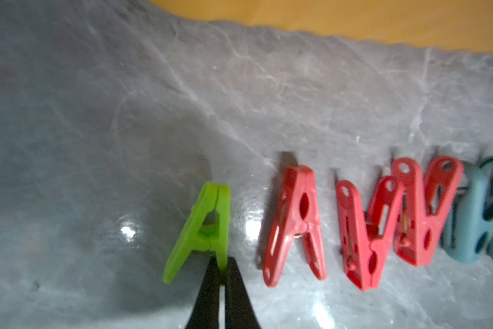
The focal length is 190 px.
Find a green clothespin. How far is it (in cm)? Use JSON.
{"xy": [201, 237], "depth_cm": 8.4}
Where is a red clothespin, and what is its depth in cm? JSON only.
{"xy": [422, 218], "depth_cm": 9.8}
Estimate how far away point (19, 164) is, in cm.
7.8
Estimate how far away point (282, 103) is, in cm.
9.0
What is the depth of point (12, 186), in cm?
7.8
